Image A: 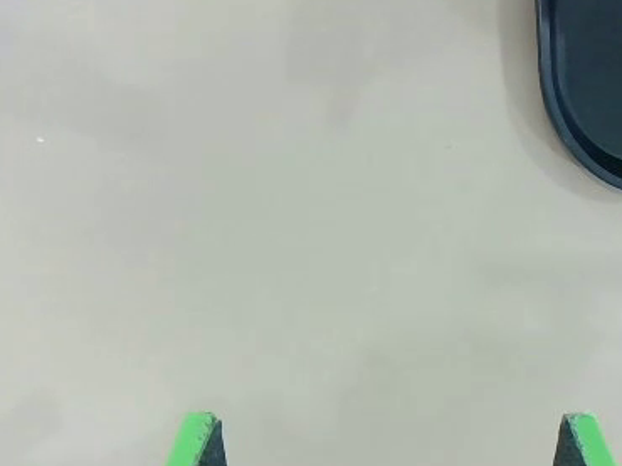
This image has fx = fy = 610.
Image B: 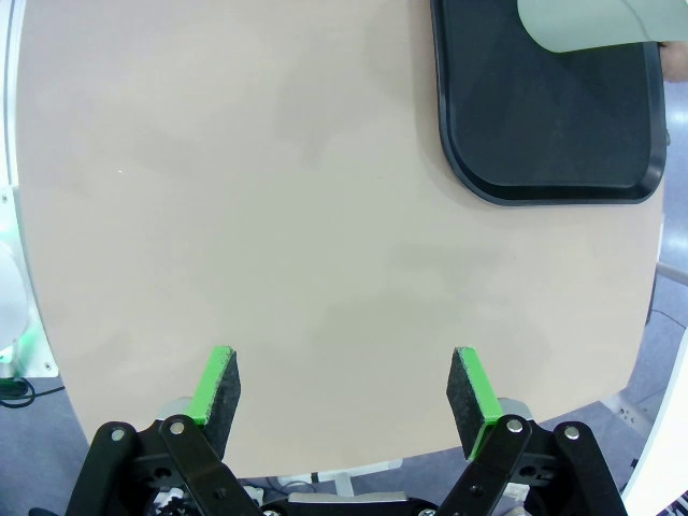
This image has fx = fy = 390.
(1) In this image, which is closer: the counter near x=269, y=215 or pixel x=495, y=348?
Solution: The counter near x=269, y=215
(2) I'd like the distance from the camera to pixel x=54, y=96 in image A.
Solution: Approximately 0.261 meters
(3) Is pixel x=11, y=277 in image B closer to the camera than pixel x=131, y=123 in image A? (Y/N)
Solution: N
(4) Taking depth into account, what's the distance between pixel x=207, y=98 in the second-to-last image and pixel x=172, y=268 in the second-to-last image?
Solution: Approximately 0.078 meters
